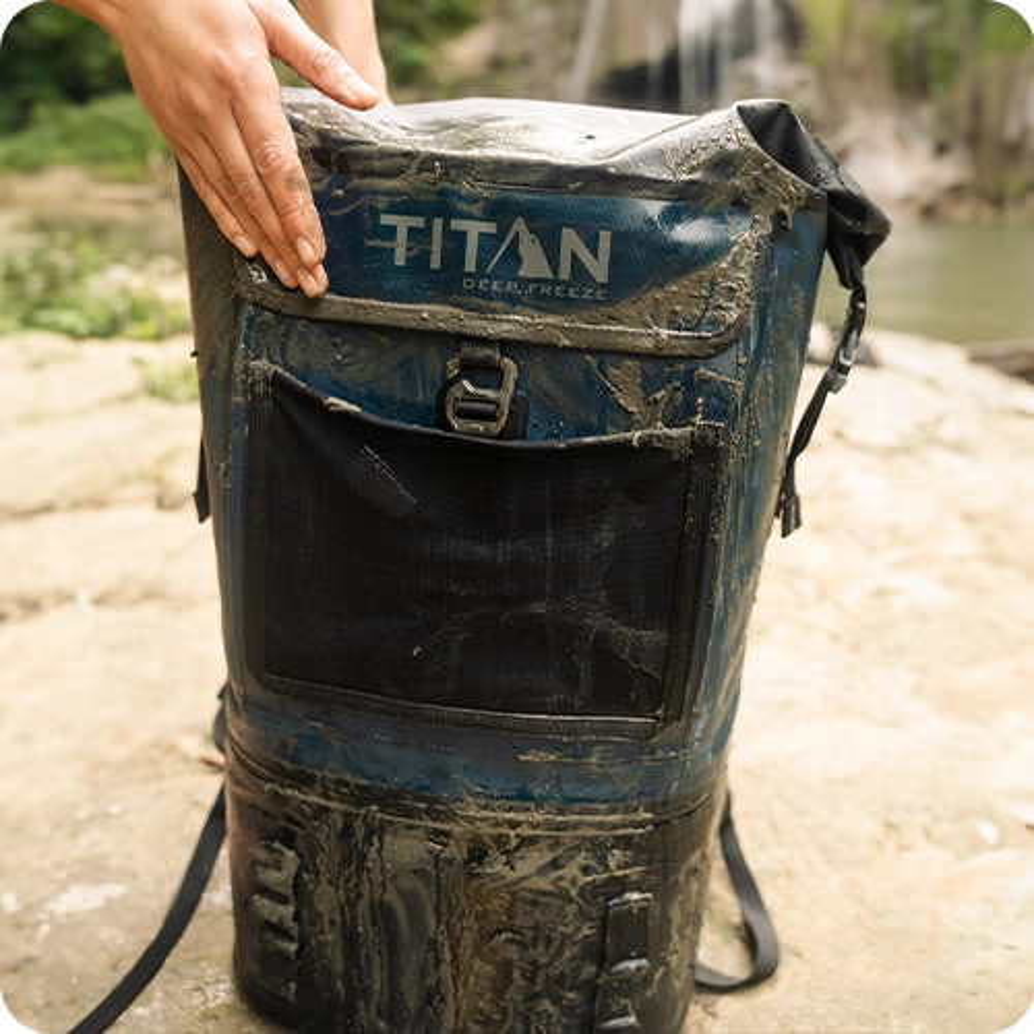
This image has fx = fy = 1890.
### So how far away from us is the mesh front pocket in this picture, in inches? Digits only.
38.7

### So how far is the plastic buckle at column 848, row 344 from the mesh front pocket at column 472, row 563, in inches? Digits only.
9.7

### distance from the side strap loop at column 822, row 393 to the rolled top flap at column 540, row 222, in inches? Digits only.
8.2

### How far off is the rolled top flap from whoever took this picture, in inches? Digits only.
37.3

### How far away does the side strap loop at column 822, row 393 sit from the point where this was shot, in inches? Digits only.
41.6

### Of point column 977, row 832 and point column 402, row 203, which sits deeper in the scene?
point column 977, row 832

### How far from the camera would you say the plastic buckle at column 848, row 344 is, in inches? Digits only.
41.1

